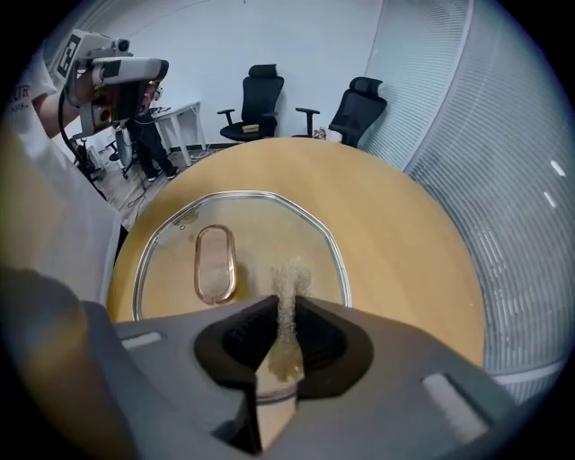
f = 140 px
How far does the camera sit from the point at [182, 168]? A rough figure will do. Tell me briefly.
Somewhere near 58in.
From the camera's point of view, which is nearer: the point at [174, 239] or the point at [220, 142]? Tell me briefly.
It looks like the point at [174, 239] is nearer.
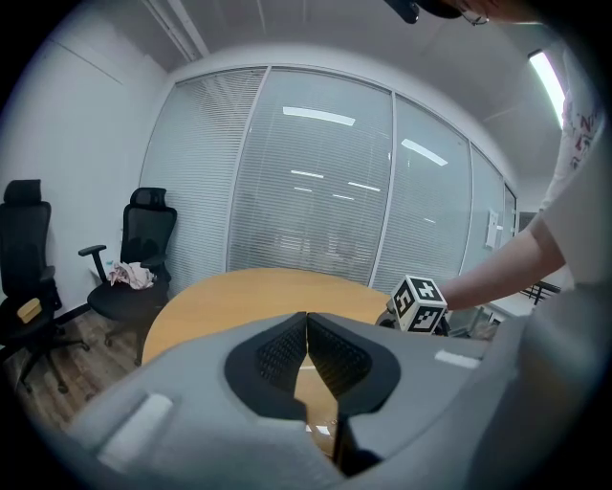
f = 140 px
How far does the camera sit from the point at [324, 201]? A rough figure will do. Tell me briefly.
Somewhere near 38in.
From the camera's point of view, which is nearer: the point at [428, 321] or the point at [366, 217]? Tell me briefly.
It looks like the point at [428, 321] is nearer.
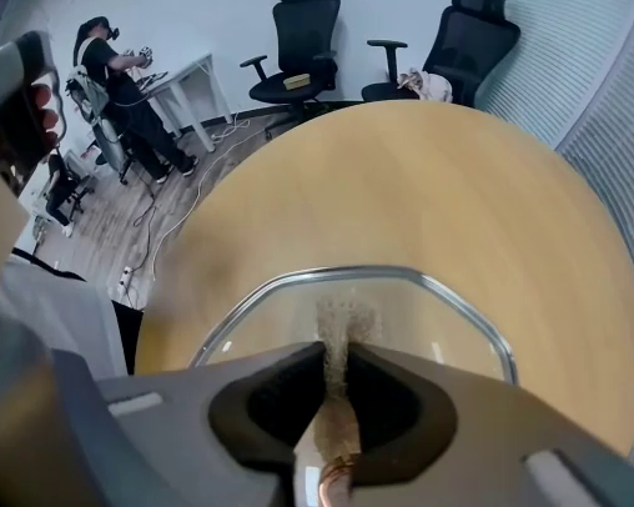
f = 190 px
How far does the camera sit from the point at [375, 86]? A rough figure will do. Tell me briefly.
Somewhere near 35in.
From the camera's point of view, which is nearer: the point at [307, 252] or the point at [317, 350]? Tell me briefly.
It looks like the point at [317, 350] is nearer.
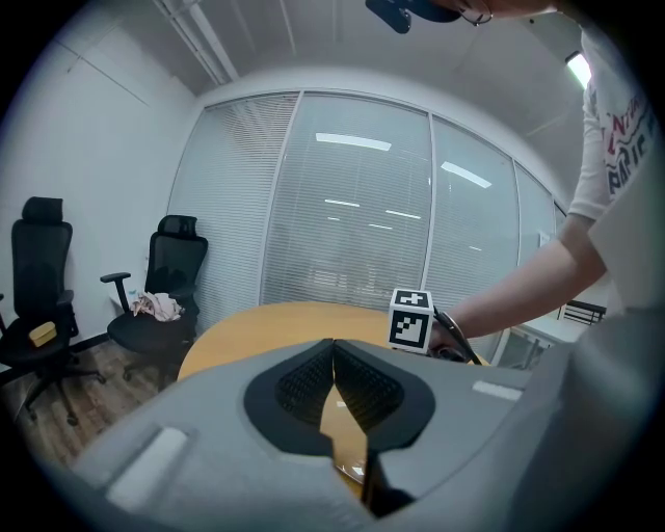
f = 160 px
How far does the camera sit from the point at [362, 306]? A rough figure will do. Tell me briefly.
Somewhere near 41in.
